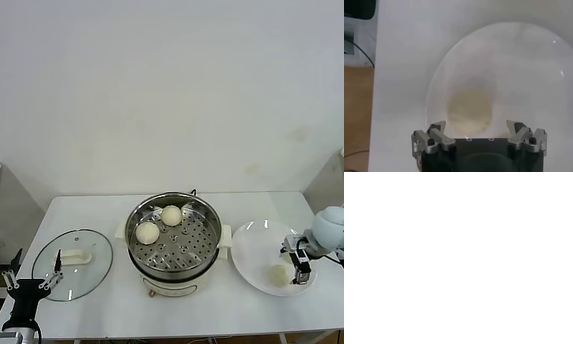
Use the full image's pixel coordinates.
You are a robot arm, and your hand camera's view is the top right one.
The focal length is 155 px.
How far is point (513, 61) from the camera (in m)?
0.285
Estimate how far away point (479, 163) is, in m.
0.127
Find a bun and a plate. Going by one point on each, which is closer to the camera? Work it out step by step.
Bun: at (469, 110), depth ≈ 26.3 cm
Plate: at (543, 70), depth ≈ 29.3 cm
Compare the depths: 26.3 < 29.3
Closer: bun
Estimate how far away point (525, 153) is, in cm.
14.4
